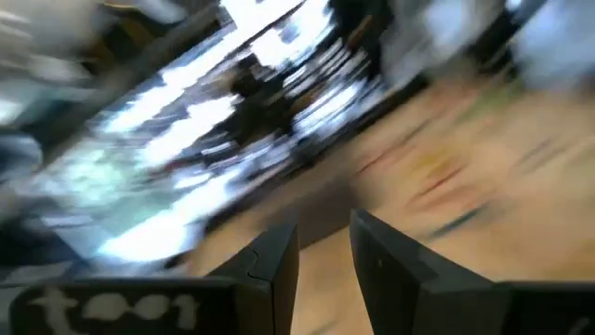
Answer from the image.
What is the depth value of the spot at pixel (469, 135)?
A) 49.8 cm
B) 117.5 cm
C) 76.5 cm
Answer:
A) 49.8 cm
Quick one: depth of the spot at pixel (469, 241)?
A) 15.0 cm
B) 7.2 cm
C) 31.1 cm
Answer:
C) 31.1 cm
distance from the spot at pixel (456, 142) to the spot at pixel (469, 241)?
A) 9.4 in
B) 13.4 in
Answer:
A) 9.4 in
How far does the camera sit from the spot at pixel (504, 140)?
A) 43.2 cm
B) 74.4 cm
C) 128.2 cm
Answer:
A) 43.2 cm
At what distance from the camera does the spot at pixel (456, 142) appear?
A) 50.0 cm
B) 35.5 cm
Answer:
A) 50.0 cm
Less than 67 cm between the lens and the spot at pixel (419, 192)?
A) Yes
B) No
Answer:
A) Yes
